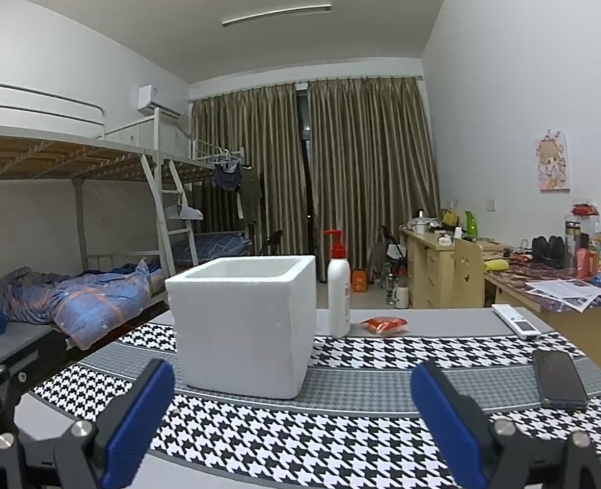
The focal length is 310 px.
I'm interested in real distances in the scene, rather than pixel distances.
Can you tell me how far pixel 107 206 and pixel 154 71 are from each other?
2000mm

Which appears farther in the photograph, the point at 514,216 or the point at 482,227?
the point at 482,227

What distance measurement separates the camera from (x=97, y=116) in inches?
95.93

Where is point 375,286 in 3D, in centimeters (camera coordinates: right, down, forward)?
(91.9, 50.0, 372.0)

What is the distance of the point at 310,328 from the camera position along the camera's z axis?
0.467 metres

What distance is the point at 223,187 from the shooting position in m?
3.218

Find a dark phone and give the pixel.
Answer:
(559, 380)

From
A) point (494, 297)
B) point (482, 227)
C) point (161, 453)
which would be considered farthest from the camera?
point (482, 227)

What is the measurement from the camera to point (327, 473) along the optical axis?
232 mm

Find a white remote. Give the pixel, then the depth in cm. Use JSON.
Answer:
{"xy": [516, 321], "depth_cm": 50.7}

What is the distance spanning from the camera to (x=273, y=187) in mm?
4109

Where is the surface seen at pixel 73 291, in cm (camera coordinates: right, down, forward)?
(-118.1, 21.3, 130.0)

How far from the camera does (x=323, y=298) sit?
11.266ft

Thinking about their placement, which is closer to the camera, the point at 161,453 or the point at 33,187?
the point at 161,453

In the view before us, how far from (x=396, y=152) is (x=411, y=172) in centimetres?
30.9

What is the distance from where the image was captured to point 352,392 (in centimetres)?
37.7

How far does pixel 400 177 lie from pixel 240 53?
2.629 meters

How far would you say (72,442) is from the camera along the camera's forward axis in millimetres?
55

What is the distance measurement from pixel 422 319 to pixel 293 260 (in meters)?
0.325

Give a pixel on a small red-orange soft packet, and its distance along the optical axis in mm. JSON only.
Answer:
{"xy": [384, 325], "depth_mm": 551}
